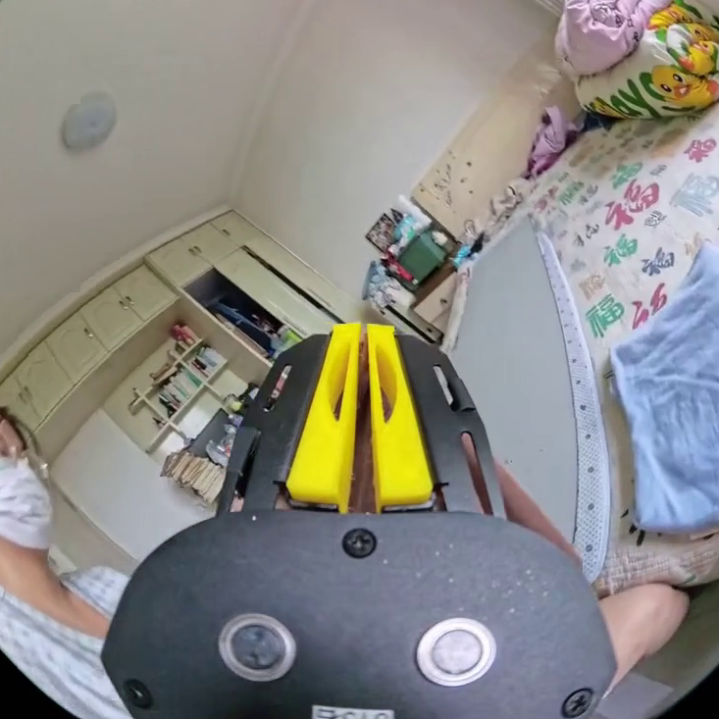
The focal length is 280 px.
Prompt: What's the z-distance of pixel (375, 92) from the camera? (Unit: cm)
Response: 149 cm.

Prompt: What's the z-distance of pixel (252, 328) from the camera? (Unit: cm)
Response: 237 cm.

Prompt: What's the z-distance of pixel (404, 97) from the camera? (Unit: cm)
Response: 145 cm.

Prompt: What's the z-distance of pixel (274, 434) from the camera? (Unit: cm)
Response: 8 cm.

